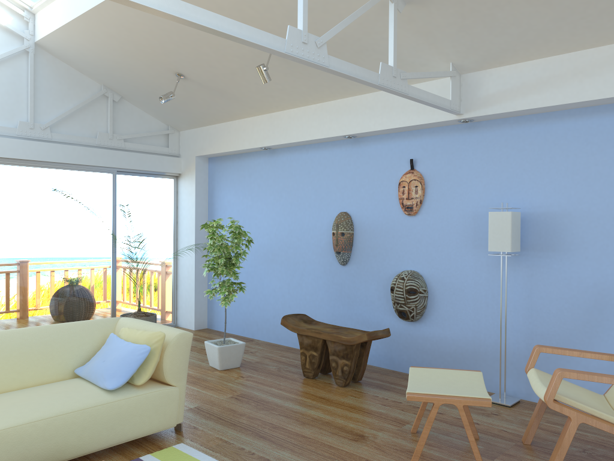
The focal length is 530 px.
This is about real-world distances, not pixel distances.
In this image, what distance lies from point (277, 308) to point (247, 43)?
3813mm

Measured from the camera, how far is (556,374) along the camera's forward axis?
2.72 meters

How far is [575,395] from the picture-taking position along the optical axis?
118 inches

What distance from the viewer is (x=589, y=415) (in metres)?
2.71

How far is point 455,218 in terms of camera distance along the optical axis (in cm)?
451

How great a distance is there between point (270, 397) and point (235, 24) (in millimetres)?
2777

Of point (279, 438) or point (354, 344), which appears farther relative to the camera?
point (354, 344)

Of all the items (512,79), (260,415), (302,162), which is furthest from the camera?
(302,162)

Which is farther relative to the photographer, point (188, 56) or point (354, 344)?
point (188, 56)

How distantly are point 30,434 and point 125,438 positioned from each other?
1.78 ft

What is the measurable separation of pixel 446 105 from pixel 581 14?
107 cm

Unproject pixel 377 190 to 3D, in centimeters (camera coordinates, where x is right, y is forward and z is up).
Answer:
(67, 505, 38)

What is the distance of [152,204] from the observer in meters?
6.75

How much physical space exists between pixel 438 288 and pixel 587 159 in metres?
1.56

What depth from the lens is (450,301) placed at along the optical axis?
454 centimetres

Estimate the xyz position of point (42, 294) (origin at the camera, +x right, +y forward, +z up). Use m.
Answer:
(-2.85, 5.74, -0.69)

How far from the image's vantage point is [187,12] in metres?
2.37

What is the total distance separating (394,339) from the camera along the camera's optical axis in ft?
16.2

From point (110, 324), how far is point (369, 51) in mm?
2882

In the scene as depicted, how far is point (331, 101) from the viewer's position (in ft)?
17.0

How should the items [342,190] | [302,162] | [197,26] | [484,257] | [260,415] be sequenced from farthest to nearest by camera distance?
[302,162] > [342,190] > [484,257] > [260,415] > [197,26]

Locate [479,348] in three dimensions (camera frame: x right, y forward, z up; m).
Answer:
(1.42, 4.36, -0.97)

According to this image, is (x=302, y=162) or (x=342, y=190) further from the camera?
(x=302, y=162)
